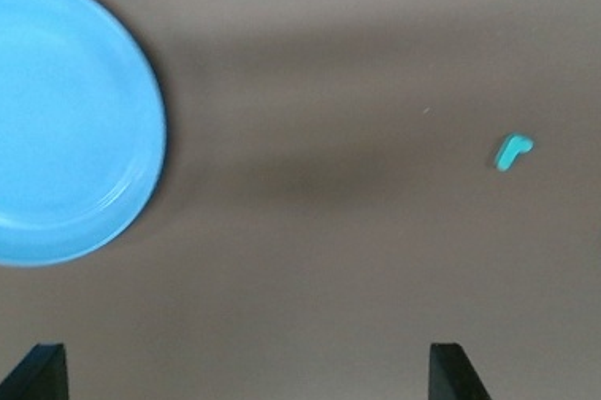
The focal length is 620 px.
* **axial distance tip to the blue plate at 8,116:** 0.247 metres
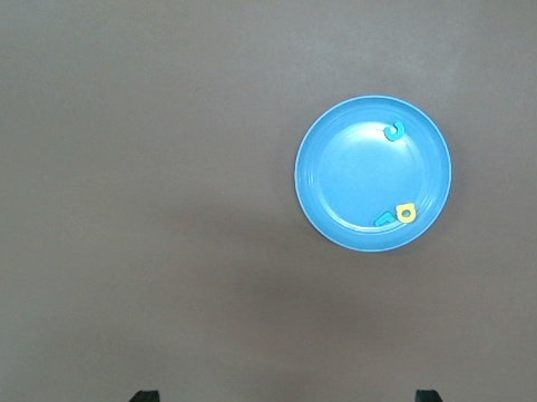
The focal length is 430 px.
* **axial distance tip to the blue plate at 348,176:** 0.413 metres
